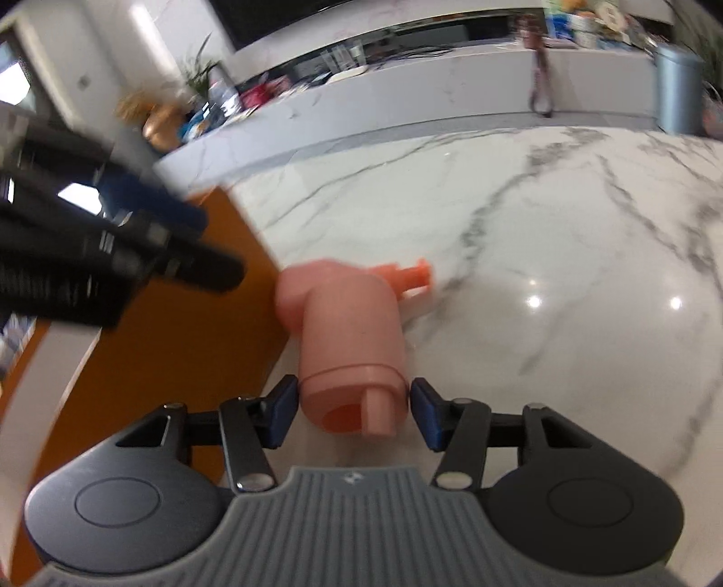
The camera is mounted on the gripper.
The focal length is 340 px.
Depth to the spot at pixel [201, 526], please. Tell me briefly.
Looks like 42 mm.

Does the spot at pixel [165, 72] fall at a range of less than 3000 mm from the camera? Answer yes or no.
yes

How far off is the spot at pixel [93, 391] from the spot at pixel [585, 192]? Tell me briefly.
Close to 357 mm.

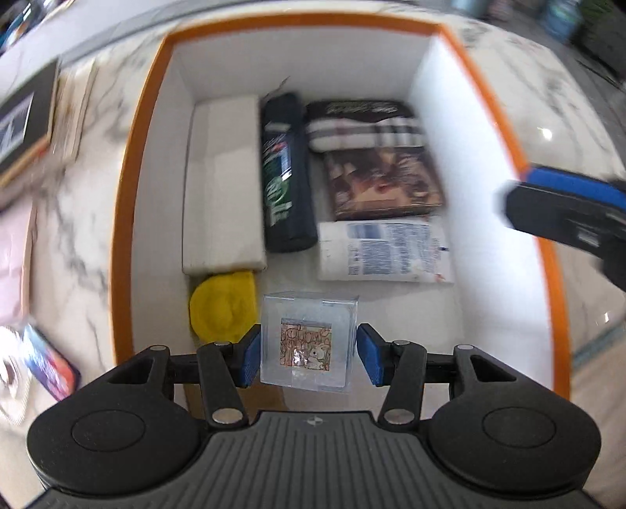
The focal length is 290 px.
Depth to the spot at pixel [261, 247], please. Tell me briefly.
Looks like 198 mm.

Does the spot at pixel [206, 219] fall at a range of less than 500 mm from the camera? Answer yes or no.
yes

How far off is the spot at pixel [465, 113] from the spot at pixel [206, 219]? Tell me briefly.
Close to 203 mm.

